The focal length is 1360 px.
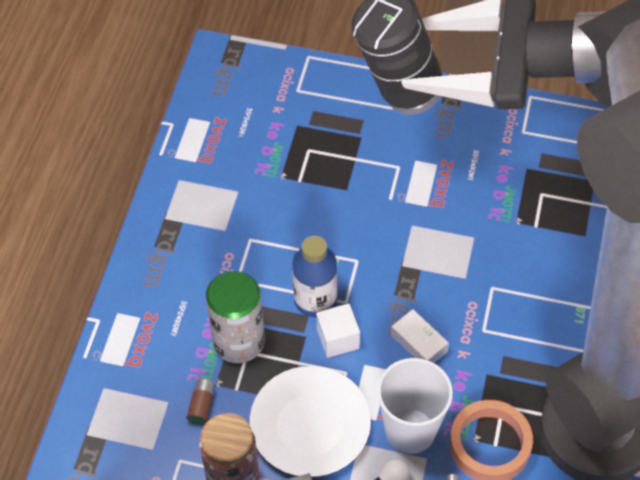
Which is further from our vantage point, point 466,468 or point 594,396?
point 466,468

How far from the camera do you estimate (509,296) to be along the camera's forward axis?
175.8cm

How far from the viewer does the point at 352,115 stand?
192.0 centimetres

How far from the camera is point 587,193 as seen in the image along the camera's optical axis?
184.5 centimetres

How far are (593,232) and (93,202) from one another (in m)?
1.201

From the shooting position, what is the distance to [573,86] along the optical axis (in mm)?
2844

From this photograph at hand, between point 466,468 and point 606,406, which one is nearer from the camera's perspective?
point 606,406

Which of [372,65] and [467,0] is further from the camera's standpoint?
[467,0]

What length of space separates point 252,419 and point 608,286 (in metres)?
0.501

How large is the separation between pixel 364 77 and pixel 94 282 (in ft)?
2.836

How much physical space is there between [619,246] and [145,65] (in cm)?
175.6

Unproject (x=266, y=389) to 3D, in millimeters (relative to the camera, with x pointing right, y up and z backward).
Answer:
(-66, -183, -1670)

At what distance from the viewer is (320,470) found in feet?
5.292

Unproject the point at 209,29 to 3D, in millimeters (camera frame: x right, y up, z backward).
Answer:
(-238, 454, -2936)

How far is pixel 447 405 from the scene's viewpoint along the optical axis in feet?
5.107

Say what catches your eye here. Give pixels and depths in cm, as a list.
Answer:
- jar (229,449): 151.9 cm
- plate (310,421): 166.0 cm

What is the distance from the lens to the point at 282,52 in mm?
1984

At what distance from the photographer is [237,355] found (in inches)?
66.41
